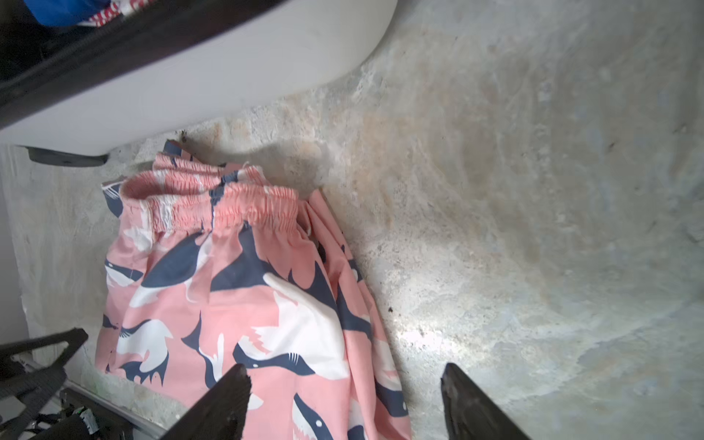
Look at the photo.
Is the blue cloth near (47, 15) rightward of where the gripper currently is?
no
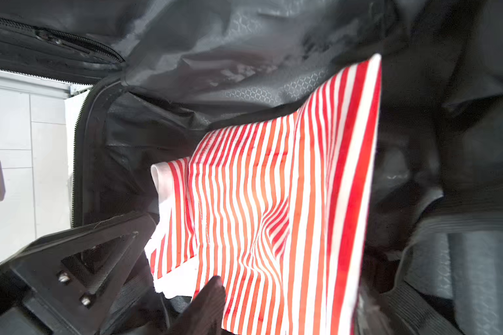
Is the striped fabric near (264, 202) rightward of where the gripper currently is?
no
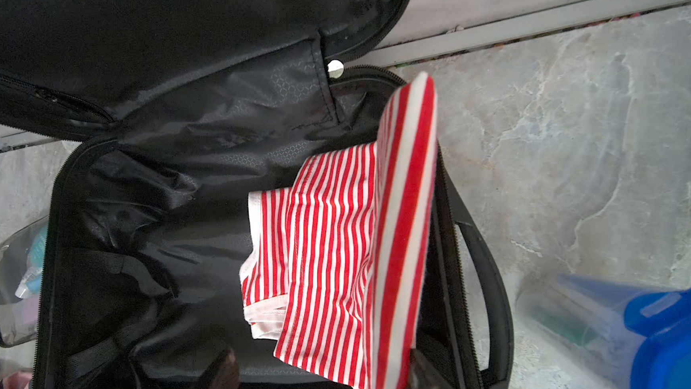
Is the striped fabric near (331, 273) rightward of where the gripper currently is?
yes
